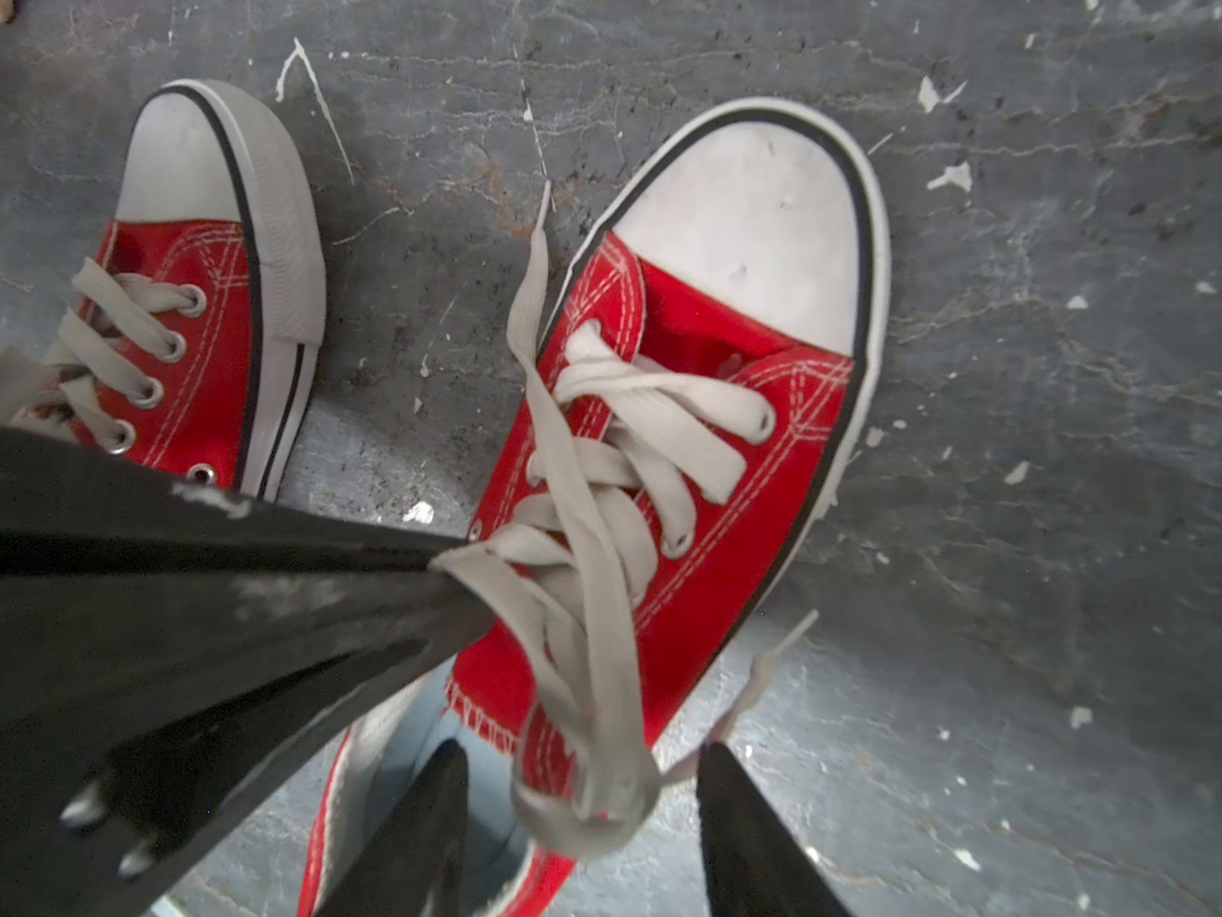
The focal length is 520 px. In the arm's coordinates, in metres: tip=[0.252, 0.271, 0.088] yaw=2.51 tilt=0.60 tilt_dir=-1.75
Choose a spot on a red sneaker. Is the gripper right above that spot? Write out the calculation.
Red sneaker: at (684, 452)
Spot straight below the gripper: (661, 649)
Offset right in the image ≈ 0.014 m
Offset up in the image ≈ 0.056 m
Image right, in the arm's axes = (cos(yaw), sin(yaw)) = (cos(2.51), sin(2.51)) = (-0.807, 0.590)
Image up, in the arm's axes = (-sin(yaw), cos(yaw)) = (-0.590, -0.807)
Move = offset right * image right + offset up * image up = 0.014 * (-0.807, 0.590) + 0.056 * (-0.590, -0.807) = (-0.044, -0.037) m
Target = tip + move = (0.252, 0.271) + (-0.044, -0.037) = (0.208, 0.234) m
Distance to move = sqrt((-0.044)^2 + (-0.037)^2) = 0.057 m
Lined up (within 0.02 m)? 0.057 >= 0.02, so no
